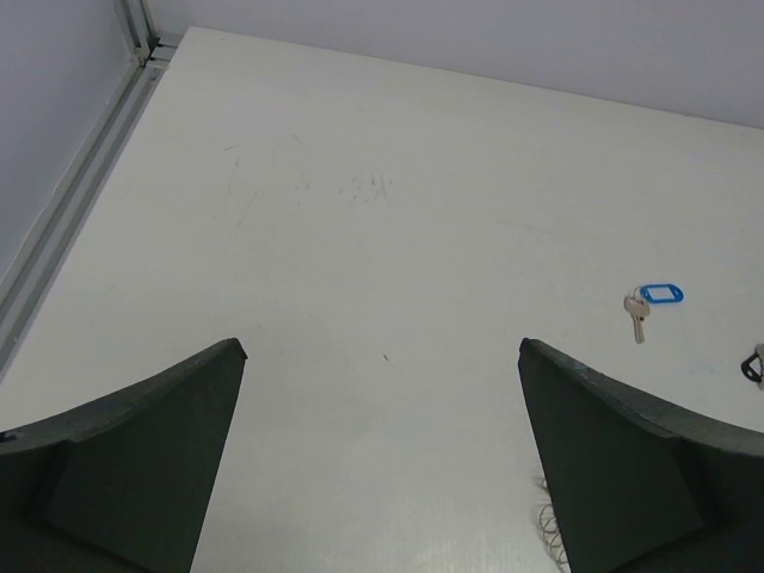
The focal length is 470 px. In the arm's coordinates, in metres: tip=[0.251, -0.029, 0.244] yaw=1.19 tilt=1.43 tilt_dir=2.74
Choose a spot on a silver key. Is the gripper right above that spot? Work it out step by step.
Silver key: at (638, 307)
Going straight down, the gripper lands at: (347, 479)
Gap right in the picture ≈ 0.289 m
Gap up in the picture ≈ 0.169 m
Picture right, in the arm's axes = (cos(yaw), sin(yaw)) = (cos(1.19), sin(1.19)) = (0.372, 0.928)
Picture up, in the arm's axes = (-sin(yaw), cos(yaw)) = (-0.928, 0.372)
Move = gap right × picture right + gap up × picture up = 0.289 × (0.372, 0.928) + 0.169 × (-0.928, 0.372) = (-0.049, 0.331) m
Target = tip + move = (0.251, -0.029) + (-0.049, 0.331) = (0.202, 0.302) m
Distance to move = √((-0.049)² + 0.331²) = 0.335 m
Lined up (within 0.02 m)? 0.335 ≥ 0.02, so no
